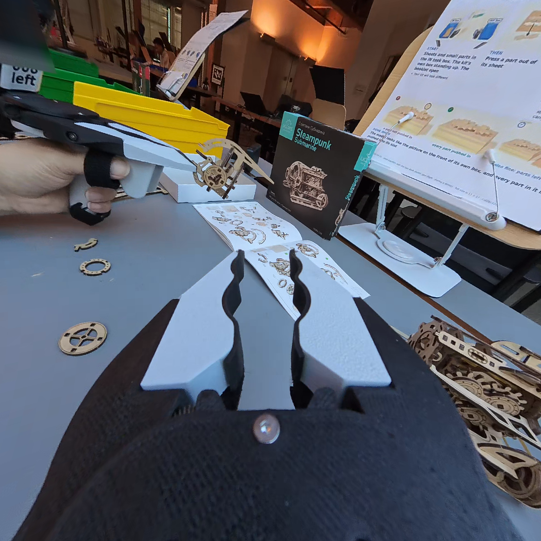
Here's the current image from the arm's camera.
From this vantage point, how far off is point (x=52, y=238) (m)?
Looks like 0.259 m.
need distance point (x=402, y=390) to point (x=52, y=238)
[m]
Straight line: 0.353 m.
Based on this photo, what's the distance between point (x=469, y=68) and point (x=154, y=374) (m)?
My estimate is 0.504 m.
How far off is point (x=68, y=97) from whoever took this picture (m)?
The camera is 0.588 m from point (x=68, y=97).
